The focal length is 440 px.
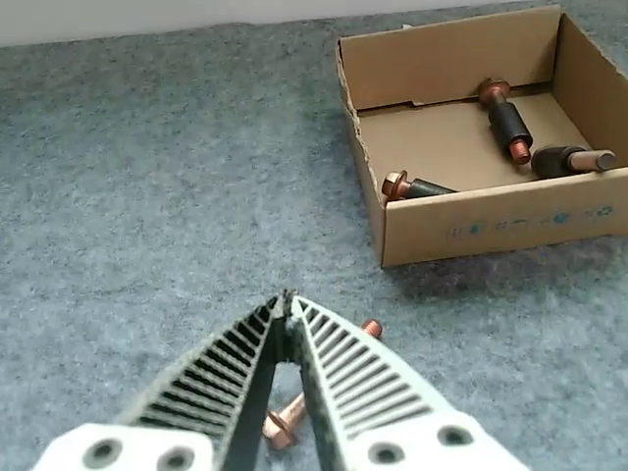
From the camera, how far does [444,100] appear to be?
0.319 metres

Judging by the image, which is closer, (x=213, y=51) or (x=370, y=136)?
(x=370, y=136)

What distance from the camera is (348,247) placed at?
0.255 metres

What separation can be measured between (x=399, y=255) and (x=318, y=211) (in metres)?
0.063

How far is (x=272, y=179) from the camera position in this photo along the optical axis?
0.970ft

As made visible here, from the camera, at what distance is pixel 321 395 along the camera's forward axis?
3.71 inches

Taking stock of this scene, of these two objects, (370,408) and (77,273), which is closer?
(370,408)

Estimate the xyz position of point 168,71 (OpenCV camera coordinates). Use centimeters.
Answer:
(-12.8, -14.3, 38.9)

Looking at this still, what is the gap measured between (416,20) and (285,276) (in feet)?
0.953

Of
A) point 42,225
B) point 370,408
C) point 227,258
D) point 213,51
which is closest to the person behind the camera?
point 370,408

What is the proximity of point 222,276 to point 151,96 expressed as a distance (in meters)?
0.199

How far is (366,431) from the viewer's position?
0.263 feet

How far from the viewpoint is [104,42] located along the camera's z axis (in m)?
0.433

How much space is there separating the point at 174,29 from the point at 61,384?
0.350 meters

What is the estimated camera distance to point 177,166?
0.313 meters

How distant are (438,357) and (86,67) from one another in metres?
0.395

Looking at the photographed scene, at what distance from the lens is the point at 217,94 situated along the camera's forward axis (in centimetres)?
36.2

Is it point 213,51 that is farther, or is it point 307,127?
point 213,51

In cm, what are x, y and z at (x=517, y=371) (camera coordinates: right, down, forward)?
(9.3, 6.2, 20.3)

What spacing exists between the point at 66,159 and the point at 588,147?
1.186 feet

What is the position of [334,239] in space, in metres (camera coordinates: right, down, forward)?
(0.012, 0.003, 0.259)

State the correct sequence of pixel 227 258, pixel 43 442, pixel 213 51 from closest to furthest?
1. pixel 43 442
2. pixel 227 258
3. pixel 213 51

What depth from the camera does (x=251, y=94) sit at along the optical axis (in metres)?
0.357
